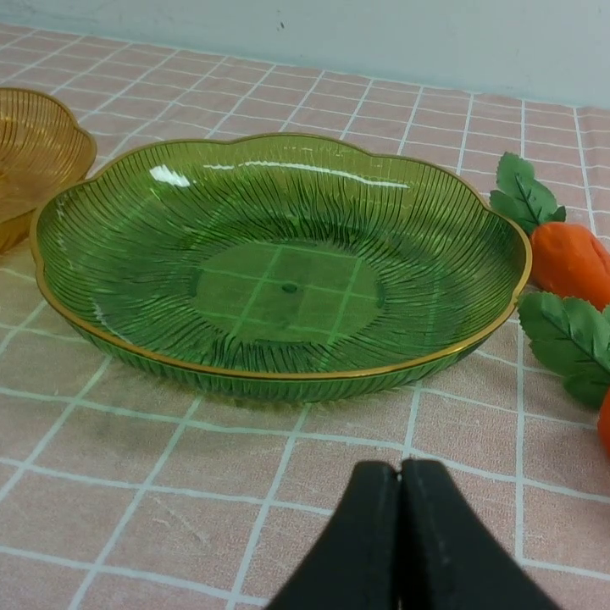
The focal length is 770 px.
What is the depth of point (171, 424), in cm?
32.4
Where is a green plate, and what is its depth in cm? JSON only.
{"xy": [287, 268], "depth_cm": 43.5}
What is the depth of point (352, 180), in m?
0.476
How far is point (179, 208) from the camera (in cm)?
45.3
